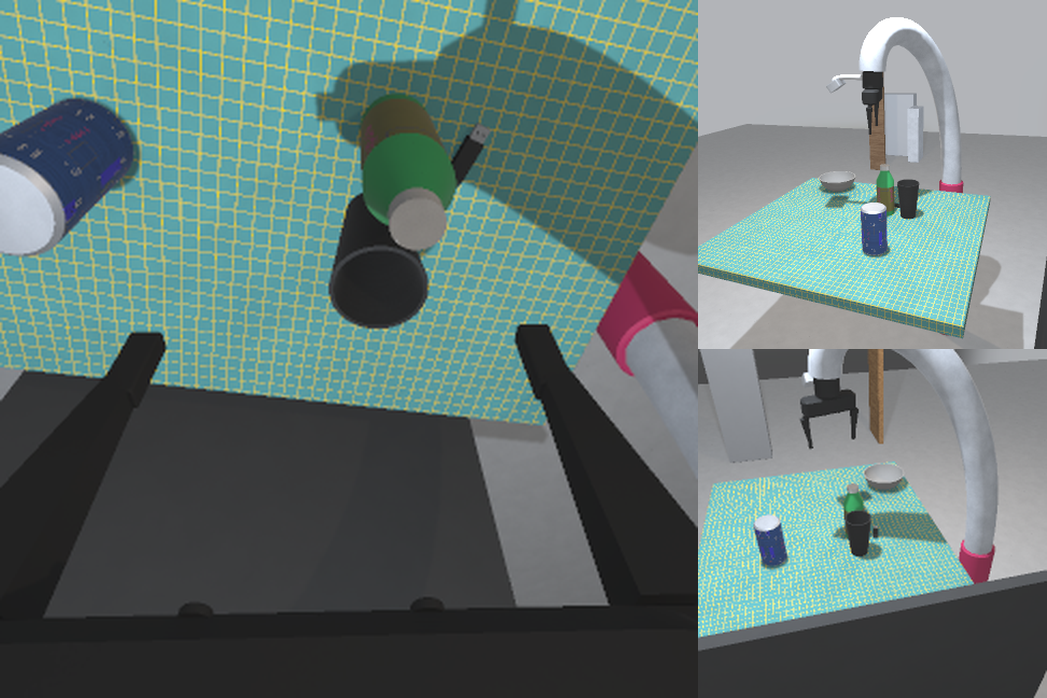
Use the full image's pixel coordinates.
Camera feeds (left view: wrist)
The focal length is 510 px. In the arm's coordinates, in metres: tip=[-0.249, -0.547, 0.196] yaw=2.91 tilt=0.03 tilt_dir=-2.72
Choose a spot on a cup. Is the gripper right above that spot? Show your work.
Cup: pixel (374, 275)
Spot straight below the gripper: (347, 97)
Gap right in the image ≈ 0.017 m
Gap up in the image ≈ -0.124 m
Image right, in the arm's axes = (cos(yaw), sin(yaw)) = (cos(2.91), sin(2.91)) = (-0.973, 0.230)
Image up, in the arm's axes = (-sin(yaw), cos(yaw)) = (-0.230, -0.973)
Move = gap right × image right + gap up × image up = 0.017 × (-0.973, 0.230) + (-0.124) × (-0.230, -0.973) = (0.012, 0.125) m
New position = tip + move = (-0.249, -0.547) + (0.012, 0.125) = (-0.237, -0.422) m
Length of the move = √(0.012² + 0.125²) = 0.126 m
Lined up (within 0.02 m)? 0.126 ≥ 0.02, so no
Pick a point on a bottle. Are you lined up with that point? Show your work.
Bottle: pixel (405, 170)
Spot straight below the gripper: (347, 97)
Gap right in the image ≈ 0.032 m
Gap up in the image ≈ -0.007 m
Image right, in the arm's axes = (cos(yaw), sin(yaw)) = (cos(2.91), sin(2.91)) = (-0.973, 0.230)
Image up, in the arm's axes = (-sin(yaw), cos(yaw)) = (-0.230, -0.973)
Move = gap right × image right + gap up × image up = 0.032 × (-0.973, 0.230) + (-0.007) × (-0.230, -0.973) = (-0.030, 0.014) m
New position = tip + move = (-0.249, -0.547) + (-0.030, 0.014) = (-0.279, -0.533) m
Length of the move = √((-0.030)² + 0.014²) = 0.033 m
Lined up (within 0.02 m)? 0.033 ≥ 0.02, so no
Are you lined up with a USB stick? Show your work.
USB stick: pixel (469, 153)
Spot straight below the gripper: (347, 97)
Gap right in the image ≈ 0.094 m
Gap up in the image ≈ -0.042 m
Image right, in the arm's axes = (cos(yaw), sin(yaw)) = (cos(2.91), sin(2.91)) = (-0.973, 0.230)
Image up, in the arm's axes = (-sin(yaw), cos(yaw)) = (-0.230, -0.973)
Move = gap right × image right + gap up × image up = 0.094 × (-0.973, 0.230) + (-0.042) × (-0.230, -0.973) = (-0.082, 0.062) m
New position = tip + move = (-0.249, -0.547) + (-0.082, 0.062) = (-0.331, -0.485) m
Length of the move = √((-0.082)² + 0.062²) = 0.103 m
Lined up (within 0.02 m)? 0.103 ≥ 0.02, so no
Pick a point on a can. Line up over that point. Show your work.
Can: pixel (37, 177)
Spot straight below the gripper: (347, 97)
Gap right in the image ≈ -0.172 m
Gap up in the image ≈ -0.009 m
Image right, in the arm's axes = (cos(yaw), sin(yaw)) = (cos(2.91), sin(2.91)) = (-0.973, 0.230)
Image up, in the arm's axes = (-sin(yaw), cos(yaw)) = (-0.230, -0.973)
Move = gap right × image right + gap up × image up = -0.172 × (-0.973, 0.230) + (-0.009) × (-0.230, -0.973) = (0.169, -0.031) m
New position = tip + move = (-0.249, -0.547) + (0.169, -0.031) = (-0.080, -0.578) m
Length of the move = √(0.169² + (-0.031)²) = 0.172 m
Lined up to begin with (within 0.02 m)? 0.172 ≥ 0.02, so no
